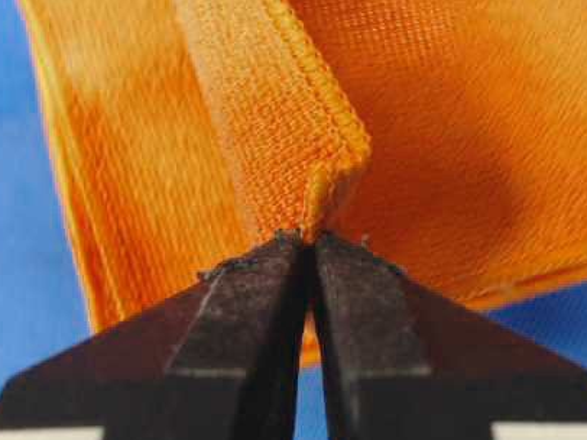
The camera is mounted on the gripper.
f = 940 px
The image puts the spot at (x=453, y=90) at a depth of 22 centimetres.
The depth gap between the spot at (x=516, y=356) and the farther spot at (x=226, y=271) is 4 centimetres.
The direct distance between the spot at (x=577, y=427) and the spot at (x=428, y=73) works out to 15 centimetres.
